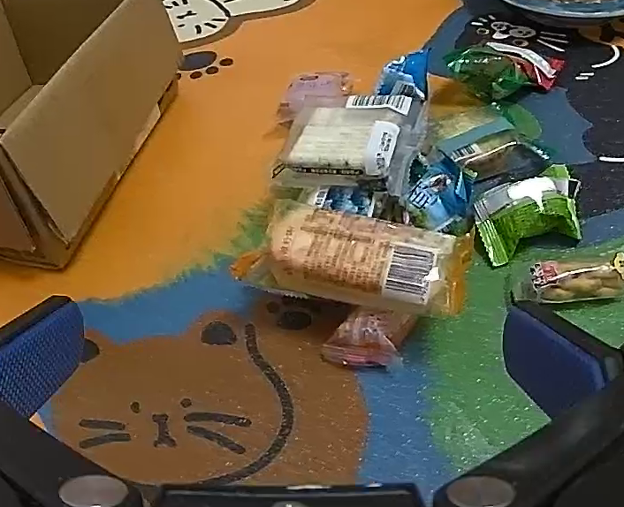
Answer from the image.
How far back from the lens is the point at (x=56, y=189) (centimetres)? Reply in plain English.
The distance from the camera to the point at (x=56, y=189) is 35.1 cm.
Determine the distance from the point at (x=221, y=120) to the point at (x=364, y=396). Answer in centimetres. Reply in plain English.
The segment joining the point at (x=221, y=120) and the point at (x=364, y=396) has a length of 25.2 cm.
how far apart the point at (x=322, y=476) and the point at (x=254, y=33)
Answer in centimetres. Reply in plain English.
The distance of the point at (x=322, y=476) from the point at (x=254, y=33) is about 41.0 cm.
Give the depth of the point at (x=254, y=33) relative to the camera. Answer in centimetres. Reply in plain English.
By my estimate, the point at (x=254, y=33) is 55.9 cm from the camera.
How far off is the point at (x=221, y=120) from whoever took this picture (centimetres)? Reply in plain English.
The z-distance from the camera to the point at (x=221, y=120) is 47.1 cm.
